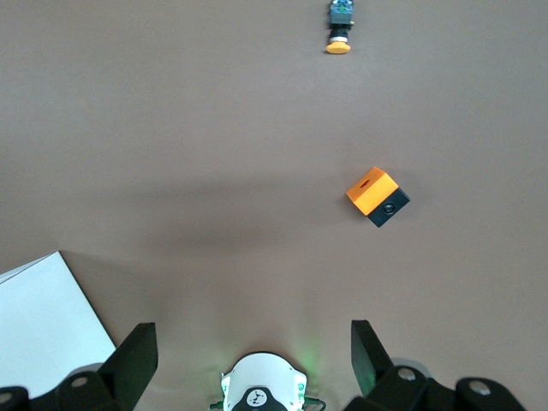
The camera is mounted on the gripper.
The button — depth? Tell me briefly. 20.7 inches from the camera.
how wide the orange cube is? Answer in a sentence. I'd estimate 2.8 inches.
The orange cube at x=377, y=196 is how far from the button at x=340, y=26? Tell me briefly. 11.0 inches or so.
